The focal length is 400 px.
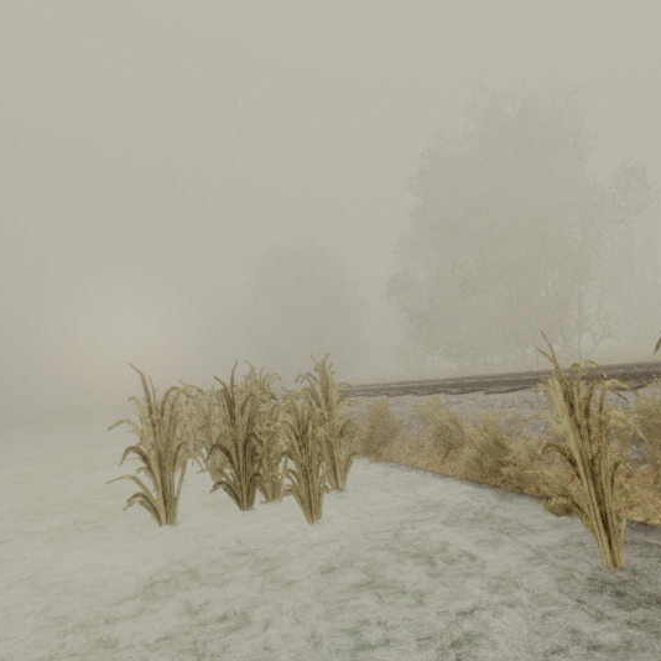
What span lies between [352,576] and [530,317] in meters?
17.3

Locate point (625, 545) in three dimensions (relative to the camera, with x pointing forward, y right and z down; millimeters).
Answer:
(2763, 2120, 1543)

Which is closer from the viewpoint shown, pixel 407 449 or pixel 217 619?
pixel 217 619

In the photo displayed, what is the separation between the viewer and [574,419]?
2.59 metres

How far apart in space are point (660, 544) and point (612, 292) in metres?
27.0

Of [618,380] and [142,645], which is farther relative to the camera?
[142,645]

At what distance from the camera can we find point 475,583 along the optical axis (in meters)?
2.67

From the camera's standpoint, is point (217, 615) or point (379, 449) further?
point (379, 449)

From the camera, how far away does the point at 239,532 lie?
14.4 feet

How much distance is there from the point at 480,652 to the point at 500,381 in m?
5.77

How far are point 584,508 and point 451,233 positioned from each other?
21115mm

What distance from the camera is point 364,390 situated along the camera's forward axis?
11275 mm

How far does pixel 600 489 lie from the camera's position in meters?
2.49

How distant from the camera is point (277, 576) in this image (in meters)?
3.26

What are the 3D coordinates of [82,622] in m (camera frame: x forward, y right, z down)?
(3.06, -1.90, 2.24)

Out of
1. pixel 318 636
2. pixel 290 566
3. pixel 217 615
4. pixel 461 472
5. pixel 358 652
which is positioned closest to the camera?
pixel 358 652

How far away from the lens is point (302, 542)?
3.86m

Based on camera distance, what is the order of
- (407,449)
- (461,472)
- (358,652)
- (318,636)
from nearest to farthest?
(358,652) < (318,636) < (461,472) < (407,449)

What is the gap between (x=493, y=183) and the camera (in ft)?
70.9

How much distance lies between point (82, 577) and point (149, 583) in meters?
0.87
